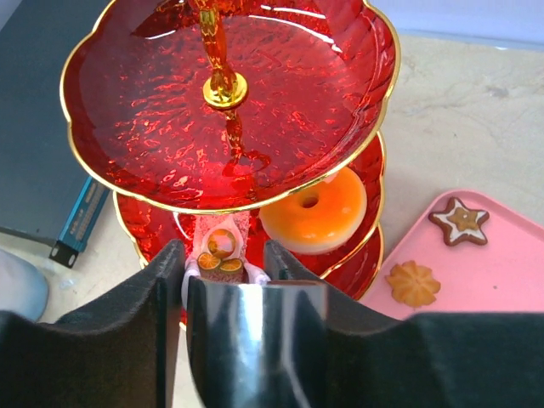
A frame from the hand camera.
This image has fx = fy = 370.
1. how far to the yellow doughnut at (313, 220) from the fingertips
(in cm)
10.4 cm
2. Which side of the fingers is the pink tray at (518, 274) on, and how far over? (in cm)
right 26.3 cm
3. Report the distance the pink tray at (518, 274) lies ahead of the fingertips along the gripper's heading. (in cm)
7.9 cm
